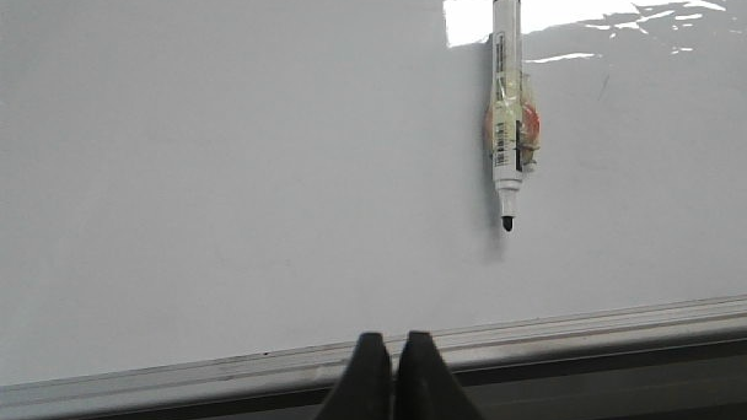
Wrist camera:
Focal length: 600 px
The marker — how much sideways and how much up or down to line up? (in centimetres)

right by 6.3 cm / up by 0.9 cm

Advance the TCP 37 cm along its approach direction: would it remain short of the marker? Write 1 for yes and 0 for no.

0

